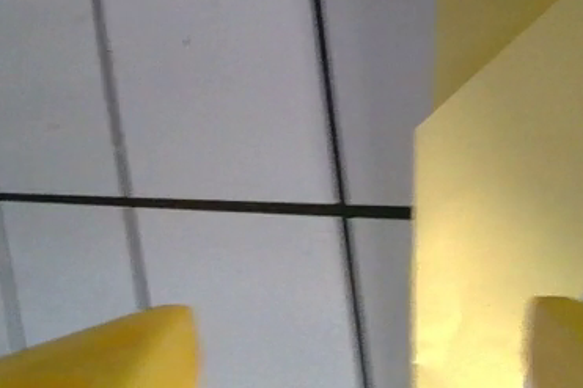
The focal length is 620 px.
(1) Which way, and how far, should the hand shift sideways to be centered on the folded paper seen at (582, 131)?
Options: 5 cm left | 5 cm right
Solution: 5 cm right
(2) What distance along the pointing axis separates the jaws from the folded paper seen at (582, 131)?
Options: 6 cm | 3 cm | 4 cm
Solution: 6 cm
